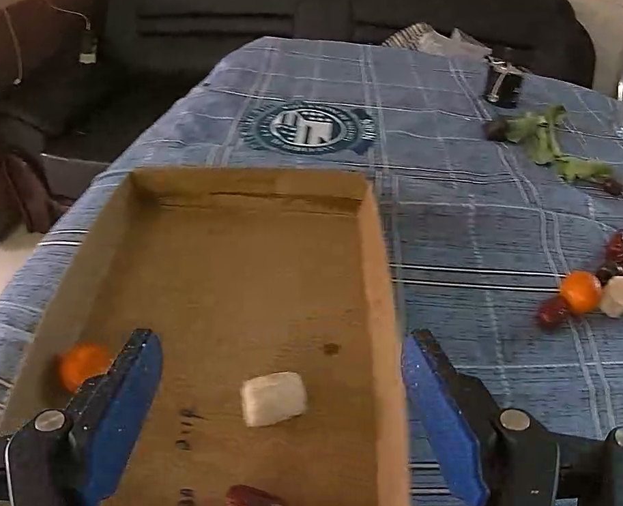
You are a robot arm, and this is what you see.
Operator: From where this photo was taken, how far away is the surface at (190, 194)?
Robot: 34.4 cm.
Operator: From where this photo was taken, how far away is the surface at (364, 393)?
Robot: 23.8 cm.
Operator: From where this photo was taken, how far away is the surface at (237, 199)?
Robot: 34.8 cm.
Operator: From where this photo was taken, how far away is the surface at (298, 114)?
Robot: 48.4 cm.
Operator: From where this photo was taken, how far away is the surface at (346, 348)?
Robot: 26.0 cm.
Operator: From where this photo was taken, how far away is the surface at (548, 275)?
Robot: 31.1 cm.
